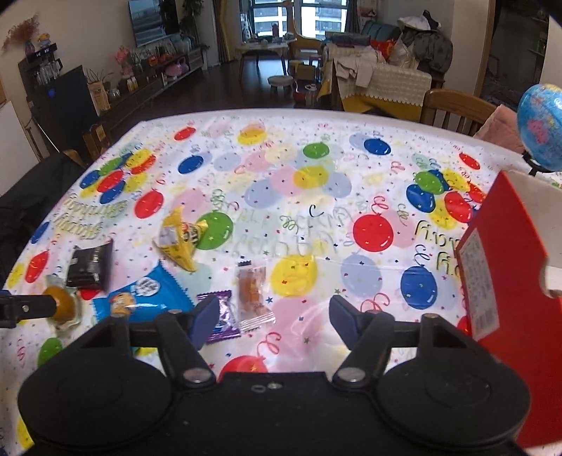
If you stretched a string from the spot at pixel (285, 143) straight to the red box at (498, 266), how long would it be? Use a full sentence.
From the spot at pixel (285, 143) to the red box at (498, 266) it is 32.0cm.
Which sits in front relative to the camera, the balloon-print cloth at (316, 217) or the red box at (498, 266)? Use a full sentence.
Of the balloon-print cloth at (316, 217) and the red box at (498, 266), nearest the camera position is the red box.
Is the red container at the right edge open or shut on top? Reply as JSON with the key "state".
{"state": "open"}
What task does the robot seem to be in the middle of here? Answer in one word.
Sorting
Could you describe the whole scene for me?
A table covered with a colorful balloon-patterned cloth holds several small packaged items on its left side, with a red container at the right edge. Black gripper parts show at the bottom of the view. Behind the table is a room with wooden chairs, a long dark sideboard and a bright window.
